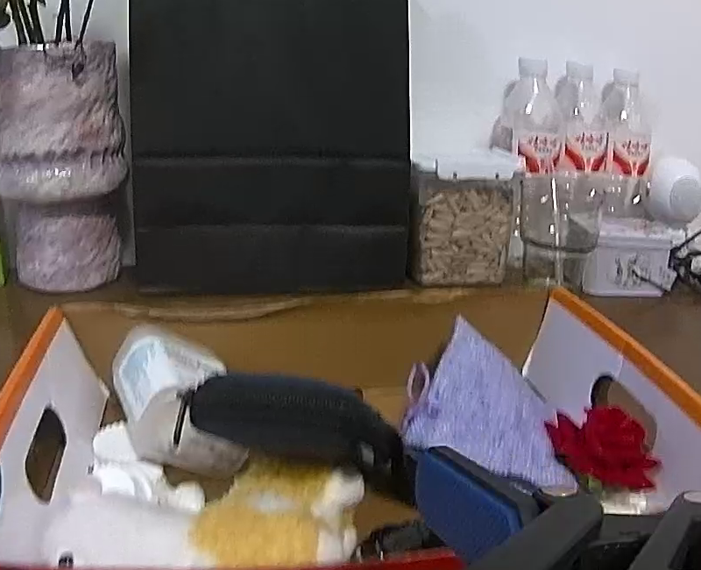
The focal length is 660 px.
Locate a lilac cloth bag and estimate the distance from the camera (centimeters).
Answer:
(483, 415), 30.9 centimeters

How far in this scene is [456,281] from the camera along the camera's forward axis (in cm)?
66.7

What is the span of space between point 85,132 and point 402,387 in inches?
14.56

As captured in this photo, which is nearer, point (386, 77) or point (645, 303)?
point (386, 77)

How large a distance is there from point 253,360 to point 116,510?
19.1 cm

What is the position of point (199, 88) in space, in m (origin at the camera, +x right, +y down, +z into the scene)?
(-0.134, -0.181, 0.570)

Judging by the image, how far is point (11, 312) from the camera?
55.6 cm

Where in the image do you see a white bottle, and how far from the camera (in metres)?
(159,397), 0.320 metres

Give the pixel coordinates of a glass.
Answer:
(557, 239)

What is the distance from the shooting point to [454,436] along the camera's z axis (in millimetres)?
298

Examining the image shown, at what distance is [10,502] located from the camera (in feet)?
0.765

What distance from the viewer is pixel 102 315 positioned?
1.272 feet

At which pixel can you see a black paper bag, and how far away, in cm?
[268, 117], 58.6 cm

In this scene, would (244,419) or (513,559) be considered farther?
(244,419)

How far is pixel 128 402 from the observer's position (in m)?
0.337

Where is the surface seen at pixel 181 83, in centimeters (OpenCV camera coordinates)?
(-15.0, -18.6, 56.7)

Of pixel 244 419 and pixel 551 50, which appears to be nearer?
pixel 244 419

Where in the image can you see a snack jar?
(465, 231)

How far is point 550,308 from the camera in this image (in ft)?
1.473

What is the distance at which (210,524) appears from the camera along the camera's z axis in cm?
22.8

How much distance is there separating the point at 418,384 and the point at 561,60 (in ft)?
1.773

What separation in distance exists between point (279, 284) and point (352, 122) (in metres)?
0.169

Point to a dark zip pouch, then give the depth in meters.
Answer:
(286,415), 0.250 meters
